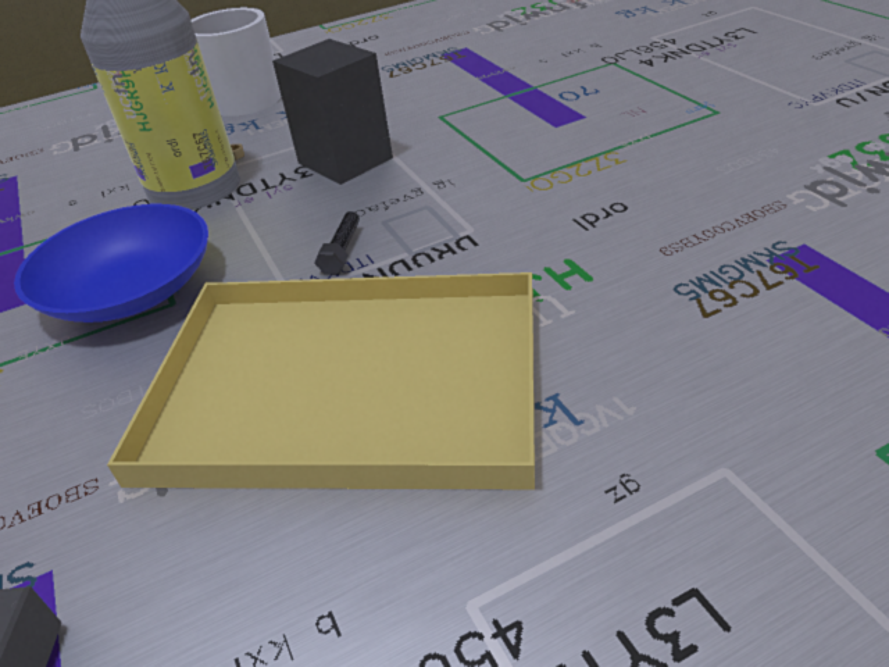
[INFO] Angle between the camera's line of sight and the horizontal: 40°
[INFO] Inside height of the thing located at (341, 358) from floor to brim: 1.3 cm
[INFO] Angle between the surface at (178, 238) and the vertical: 49°
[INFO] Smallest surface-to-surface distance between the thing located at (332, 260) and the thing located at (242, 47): 21.4 cm
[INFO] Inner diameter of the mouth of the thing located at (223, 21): 5.6 cm
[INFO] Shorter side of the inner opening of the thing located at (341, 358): 12.2 cm
